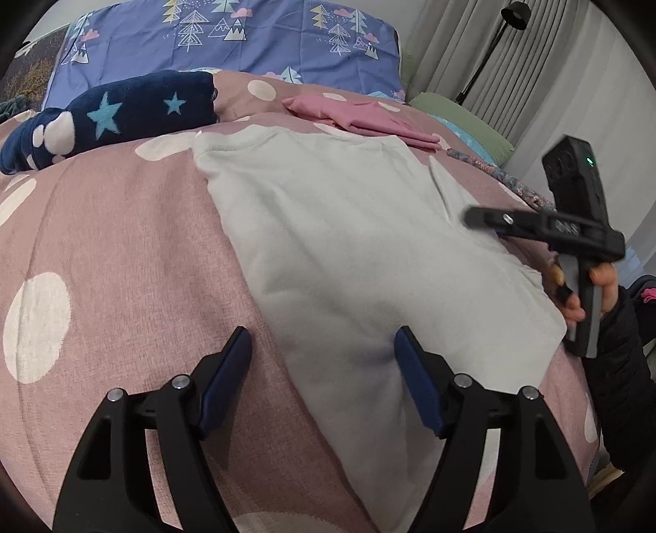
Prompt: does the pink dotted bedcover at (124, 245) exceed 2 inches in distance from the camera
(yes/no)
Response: Yes

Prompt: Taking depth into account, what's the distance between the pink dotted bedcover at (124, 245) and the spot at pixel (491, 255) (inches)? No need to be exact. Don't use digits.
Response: Ten inches

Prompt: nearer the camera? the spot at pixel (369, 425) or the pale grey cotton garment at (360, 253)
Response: The spot at pixel (369, 425)

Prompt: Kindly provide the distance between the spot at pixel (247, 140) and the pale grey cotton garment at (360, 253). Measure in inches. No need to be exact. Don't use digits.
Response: Five inches

